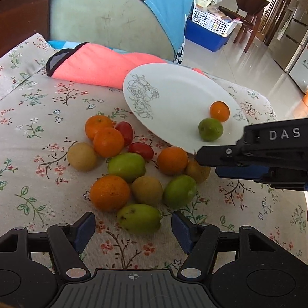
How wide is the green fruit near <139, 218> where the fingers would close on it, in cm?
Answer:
2.5
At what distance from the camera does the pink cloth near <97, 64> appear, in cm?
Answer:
27.3
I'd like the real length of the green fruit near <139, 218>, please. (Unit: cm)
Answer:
3.7
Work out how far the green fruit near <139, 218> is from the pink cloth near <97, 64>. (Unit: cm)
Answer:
24.3
